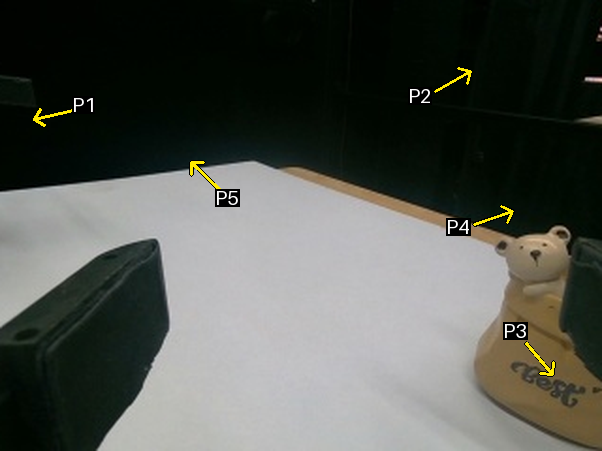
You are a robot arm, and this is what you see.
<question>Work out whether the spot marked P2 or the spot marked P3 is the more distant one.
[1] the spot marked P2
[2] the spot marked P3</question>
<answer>1</answer>
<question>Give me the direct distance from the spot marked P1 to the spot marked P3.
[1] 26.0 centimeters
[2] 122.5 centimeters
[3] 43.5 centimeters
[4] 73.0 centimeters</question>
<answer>2</answer>
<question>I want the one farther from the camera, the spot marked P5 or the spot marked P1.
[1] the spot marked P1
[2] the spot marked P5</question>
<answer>2</answer>
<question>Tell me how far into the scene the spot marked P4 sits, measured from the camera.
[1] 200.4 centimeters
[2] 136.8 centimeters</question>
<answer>1</answer>
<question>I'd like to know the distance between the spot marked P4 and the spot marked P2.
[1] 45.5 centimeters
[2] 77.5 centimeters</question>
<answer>2</answer>
